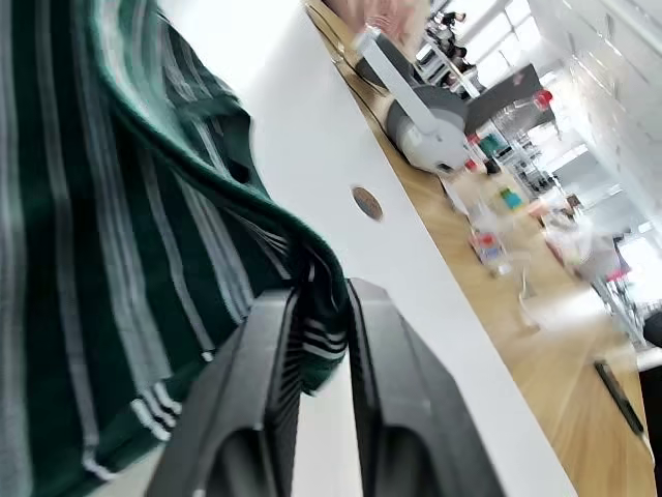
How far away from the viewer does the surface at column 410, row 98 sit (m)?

0.497 m

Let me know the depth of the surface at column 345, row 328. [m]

0.086 m

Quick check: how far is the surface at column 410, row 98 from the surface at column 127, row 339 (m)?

0.518 m

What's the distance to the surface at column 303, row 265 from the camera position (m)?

0.091 m

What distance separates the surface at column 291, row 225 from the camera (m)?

0.087 m

